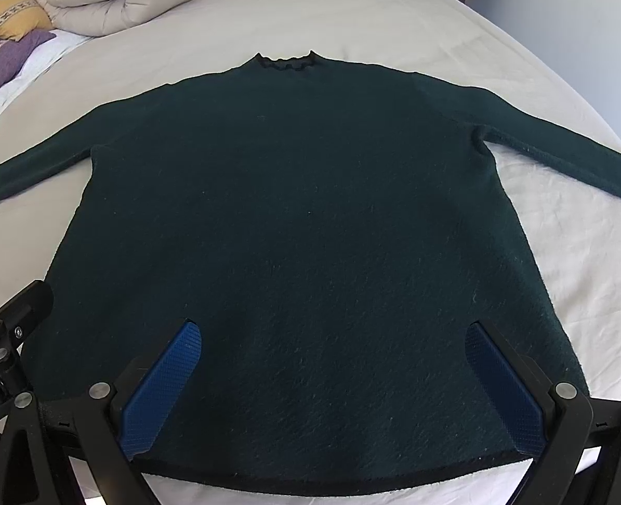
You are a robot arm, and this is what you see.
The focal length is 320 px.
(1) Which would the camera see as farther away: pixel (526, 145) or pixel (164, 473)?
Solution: pixel (526, 145)
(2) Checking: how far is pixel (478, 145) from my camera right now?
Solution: 0.376 m
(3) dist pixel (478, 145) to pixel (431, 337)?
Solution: 0.281 m
